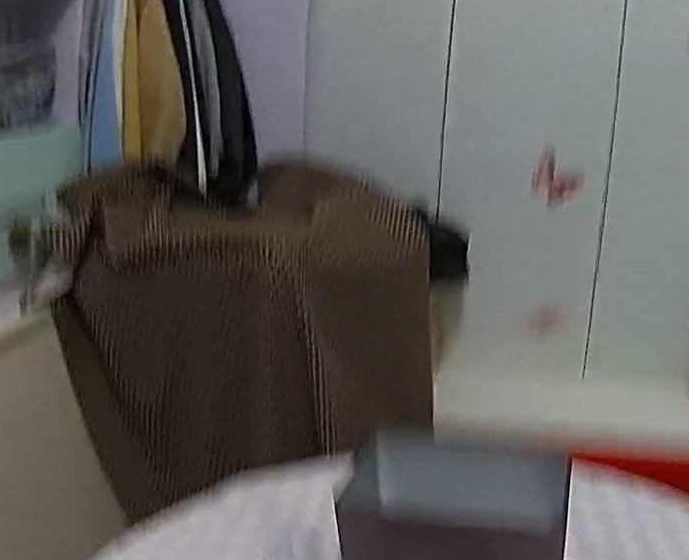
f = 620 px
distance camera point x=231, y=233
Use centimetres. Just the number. 86.7
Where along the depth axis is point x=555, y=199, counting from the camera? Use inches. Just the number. 55.3
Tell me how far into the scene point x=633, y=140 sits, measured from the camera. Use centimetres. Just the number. 130.9
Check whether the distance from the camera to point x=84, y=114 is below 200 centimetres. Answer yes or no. Yes
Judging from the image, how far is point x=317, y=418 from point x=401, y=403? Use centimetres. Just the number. 30.6
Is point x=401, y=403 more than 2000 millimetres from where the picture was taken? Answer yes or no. No
